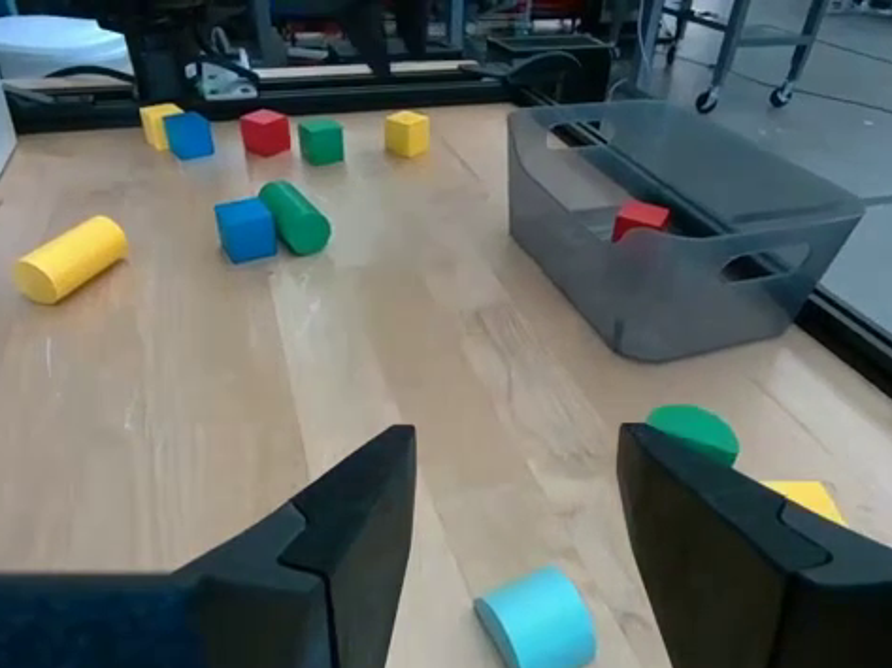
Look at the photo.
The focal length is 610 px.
Q1. Which side of the green cylinder at 302,227 would you tap to send it toward the middle of the picture, left or right?
A1. Left

Q2. If I exchange the positions of the yellow cylinder at 85,251 and the green cylinder at 302,227, which way does the yellow cylinder at 85,251 travel in this photo, right or left?
A2. Right

Q3. To group a napkin with the blue cube at 244,217, which side of the photo, right or left, should it be placed on?
A3. Left

